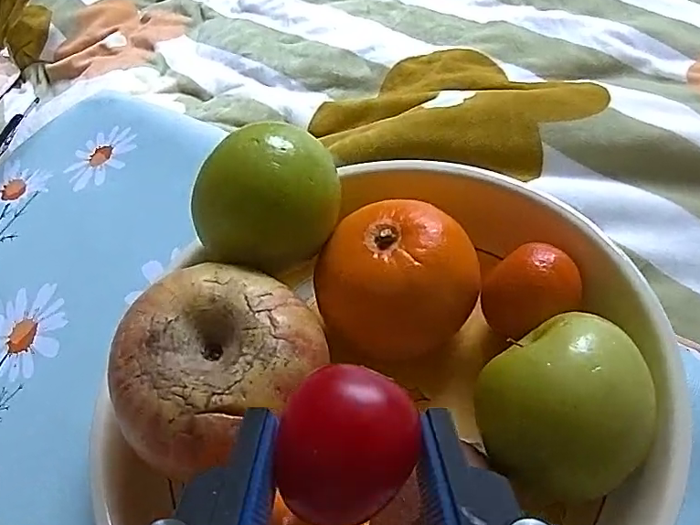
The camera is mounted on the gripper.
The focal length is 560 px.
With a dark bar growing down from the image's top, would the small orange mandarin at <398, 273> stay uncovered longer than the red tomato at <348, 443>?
no
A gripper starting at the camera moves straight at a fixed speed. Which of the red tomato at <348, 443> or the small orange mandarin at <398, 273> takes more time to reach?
the small orange mandarin
